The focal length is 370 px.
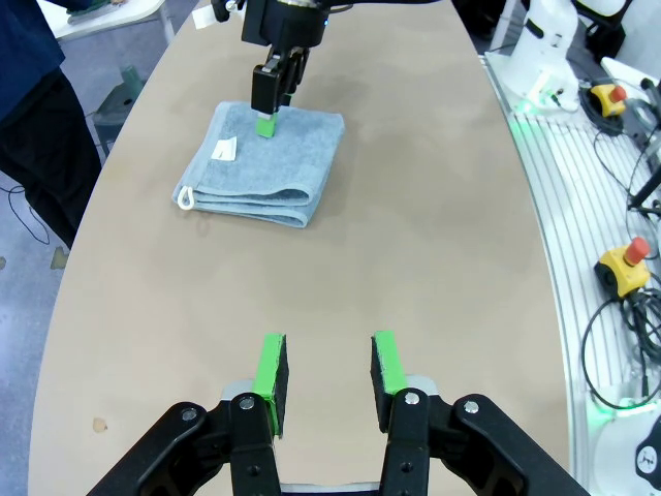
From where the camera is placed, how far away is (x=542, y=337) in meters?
0.359

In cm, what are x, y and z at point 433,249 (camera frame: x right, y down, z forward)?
(11.6, -0.6, 41.0)

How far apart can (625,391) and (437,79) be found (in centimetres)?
60.3

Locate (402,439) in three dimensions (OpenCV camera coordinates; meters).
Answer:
(0.018, 0.046, 0.086)

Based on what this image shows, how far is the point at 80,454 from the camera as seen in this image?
0.295 meters

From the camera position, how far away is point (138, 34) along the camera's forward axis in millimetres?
2227

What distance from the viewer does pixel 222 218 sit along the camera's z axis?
1.403 ft

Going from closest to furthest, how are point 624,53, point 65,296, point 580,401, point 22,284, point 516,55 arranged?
point 65,296, point 580,401, point 516,55, point 22,284, point 624,53

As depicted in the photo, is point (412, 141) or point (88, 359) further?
point (412, 141)

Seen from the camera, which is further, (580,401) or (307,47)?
(580,401)

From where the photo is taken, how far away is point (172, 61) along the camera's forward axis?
586 millimetres

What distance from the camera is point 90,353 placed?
1.140 ft

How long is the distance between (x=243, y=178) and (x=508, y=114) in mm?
609

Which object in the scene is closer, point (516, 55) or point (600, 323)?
point (600, 323)

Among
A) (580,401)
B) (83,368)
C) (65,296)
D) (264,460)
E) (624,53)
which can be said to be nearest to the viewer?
(264,460)

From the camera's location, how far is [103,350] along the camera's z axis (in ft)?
1.149

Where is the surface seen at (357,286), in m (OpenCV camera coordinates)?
(0.030, 0.033, 0.389)

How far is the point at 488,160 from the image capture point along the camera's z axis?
47.3 centimetres

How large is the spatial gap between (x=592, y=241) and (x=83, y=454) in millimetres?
839

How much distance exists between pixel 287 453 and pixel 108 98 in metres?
1.481

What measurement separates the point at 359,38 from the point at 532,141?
412mm

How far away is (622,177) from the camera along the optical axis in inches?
26.10
